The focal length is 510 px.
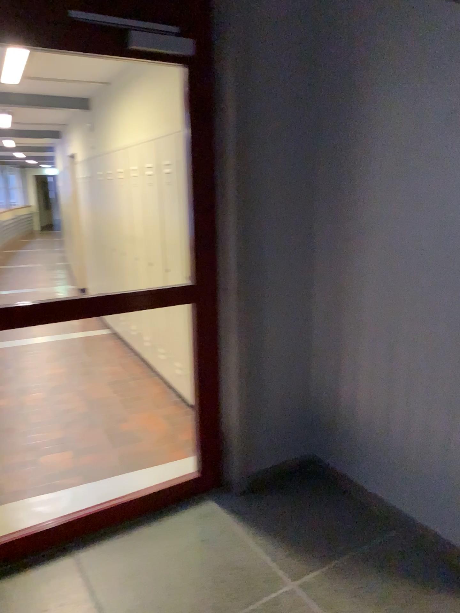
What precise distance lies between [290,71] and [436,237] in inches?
42.6

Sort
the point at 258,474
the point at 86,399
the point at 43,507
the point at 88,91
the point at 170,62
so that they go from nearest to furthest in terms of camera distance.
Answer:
1. the point at 170,62
2. the point at 43,507
3. the point at 258,474
4. the point at 86,399
5. the point at 88,91

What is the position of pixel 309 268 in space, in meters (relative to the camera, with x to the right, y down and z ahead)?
(0.42, -0.16, 2.65)

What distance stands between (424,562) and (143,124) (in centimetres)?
313

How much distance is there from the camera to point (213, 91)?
2.22m

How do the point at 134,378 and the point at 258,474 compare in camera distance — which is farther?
the point at 134,378

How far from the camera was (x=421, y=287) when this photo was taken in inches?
80.7

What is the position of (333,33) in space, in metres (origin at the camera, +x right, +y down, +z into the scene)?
(0.47, -1.20, 2.28)

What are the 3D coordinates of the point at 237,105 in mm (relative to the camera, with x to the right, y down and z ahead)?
(36, -863, 2252)

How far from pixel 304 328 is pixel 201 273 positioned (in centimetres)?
69

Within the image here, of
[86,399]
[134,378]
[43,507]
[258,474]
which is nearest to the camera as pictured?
[43,507]

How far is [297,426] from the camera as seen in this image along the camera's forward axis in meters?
2.83

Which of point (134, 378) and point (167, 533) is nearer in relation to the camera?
point (167, 533)

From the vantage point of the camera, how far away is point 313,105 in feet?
8.00

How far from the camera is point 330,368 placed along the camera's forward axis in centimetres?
260

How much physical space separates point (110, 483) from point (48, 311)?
1.13 meters

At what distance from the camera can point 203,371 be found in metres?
2.47

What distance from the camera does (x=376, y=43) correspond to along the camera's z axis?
2.09 meters

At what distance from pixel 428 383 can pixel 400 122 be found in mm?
1063

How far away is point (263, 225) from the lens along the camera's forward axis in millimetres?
2463

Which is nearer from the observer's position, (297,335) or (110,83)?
(297,335)

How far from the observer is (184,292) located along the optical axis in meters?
2.38

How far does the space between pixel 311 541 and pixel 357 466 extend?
1.51 ft
